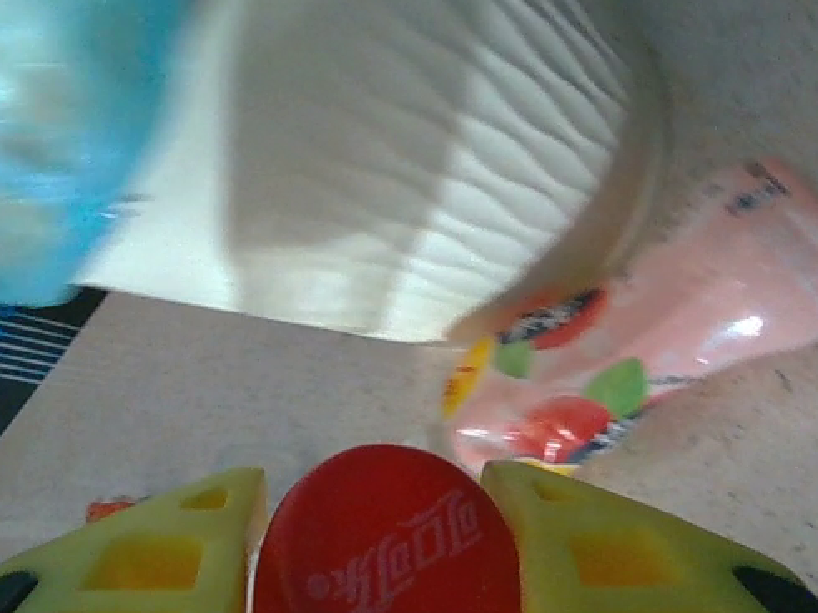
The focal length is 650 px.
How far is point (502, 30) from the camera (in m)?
0.20
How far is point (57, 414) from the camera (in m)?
0.74
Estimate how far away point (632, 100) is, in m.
0.27
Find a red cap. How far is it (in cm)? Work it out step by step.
Position in the image: (388, 567)
Edge pixels: (261, 548), (516, 548)
Apparent size = 516 − 261 = 255 px
True size ≈ 3.0 cm
Distance from the camera = focal length × true size / apparent size = 650 × 3.0 / 255 = 7.6 cm
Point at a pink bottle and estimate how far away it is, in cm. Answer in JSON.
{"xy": [675, 328], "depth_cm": 22.6}
